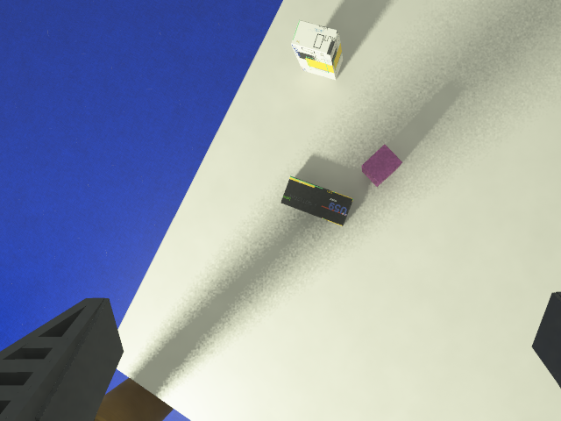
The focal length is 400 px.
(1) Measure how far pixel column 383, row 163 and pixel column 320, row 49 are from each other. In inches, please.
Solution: 5.2 inches.
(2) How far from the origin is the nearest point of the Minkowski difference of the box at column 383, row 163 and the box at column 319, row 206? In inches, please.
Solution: 1.2 inches.
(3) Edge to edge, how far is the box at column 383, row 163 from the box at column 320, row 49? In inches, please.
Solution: 4.1 inches.
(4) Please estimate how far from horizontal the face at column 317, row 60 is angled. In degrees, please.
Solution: 90 deg.
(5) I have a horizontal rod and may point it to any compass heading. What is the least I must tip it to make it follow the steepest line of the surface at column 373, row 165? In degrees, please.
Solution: 0 deg.
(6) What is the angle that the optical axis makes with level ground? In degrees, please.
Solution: 78 deg.
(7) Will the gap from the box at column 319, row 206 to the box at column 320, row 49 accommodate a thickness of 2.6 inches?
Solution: Yep.
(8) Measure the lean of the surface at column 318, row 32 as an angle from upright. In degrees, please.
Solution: 90 deg.
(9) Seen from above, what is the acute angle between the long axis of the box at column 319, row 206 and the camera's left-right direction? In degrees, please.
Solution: 20 deg.
